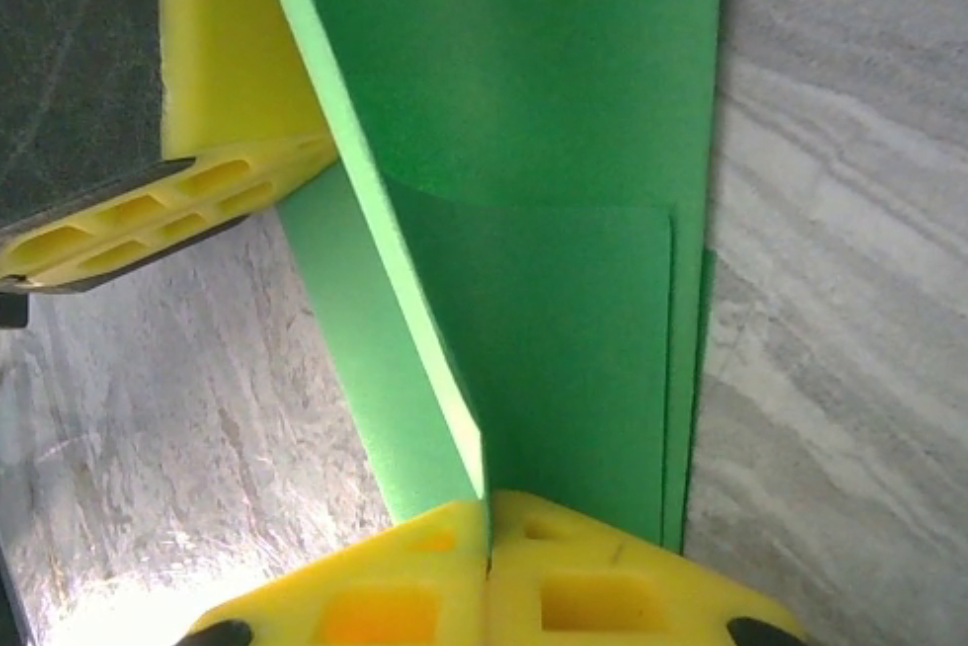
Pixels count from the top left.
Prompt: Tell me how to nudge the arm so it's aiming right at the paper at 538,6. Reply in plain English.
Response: To point right at the paper at 538,6, I need to shift 0.6 cm to the right and 5.8 cm up.

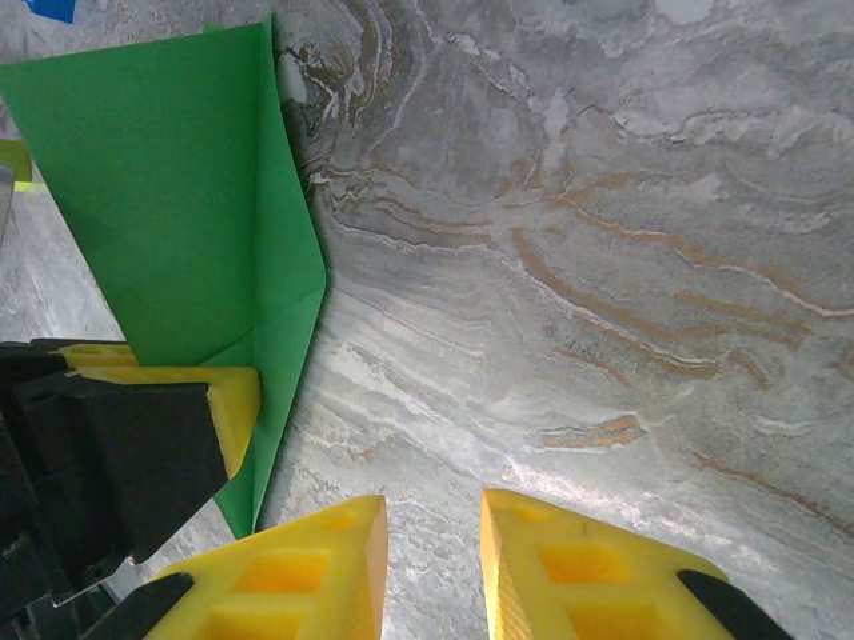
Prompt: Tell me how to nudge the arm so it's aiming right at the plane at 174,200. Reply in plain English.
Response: To point right at the plane at 174,200, I need to shift 8.0 cm to the left and 3.7 cm up.

